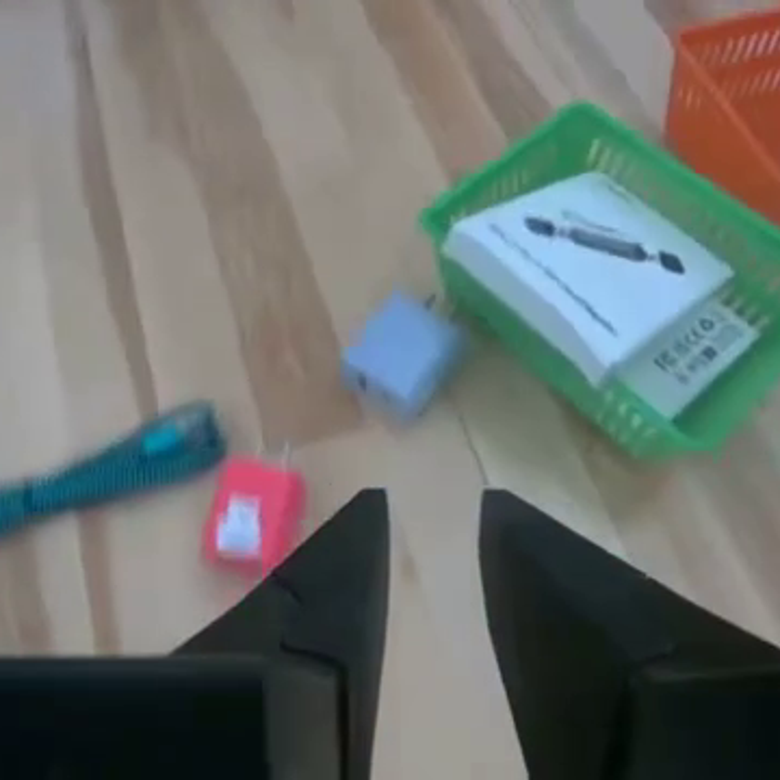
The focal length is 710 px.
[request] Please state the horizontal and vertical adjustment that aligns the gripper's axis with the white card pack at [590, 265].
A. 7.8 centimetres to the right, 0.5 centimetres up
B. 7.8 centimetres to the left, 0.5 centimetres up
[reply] A. 7.8 centimetres to the right, 0.5 centimetres up
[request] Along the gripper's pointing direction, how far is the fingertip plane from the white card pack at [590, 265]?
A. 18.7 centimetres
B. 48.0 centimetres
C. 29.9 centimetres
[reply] A. 18.7 centimetres
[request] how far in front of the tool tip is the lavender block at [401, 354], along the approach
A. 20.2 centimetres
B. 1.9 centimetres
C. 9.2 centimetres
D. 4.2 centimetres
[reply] A. 20.2 centimetres
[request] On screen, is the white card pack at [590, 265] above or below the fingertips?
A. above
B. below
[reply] A. above
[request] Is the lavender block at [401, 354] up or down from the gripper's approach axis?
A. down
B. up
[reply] A. down
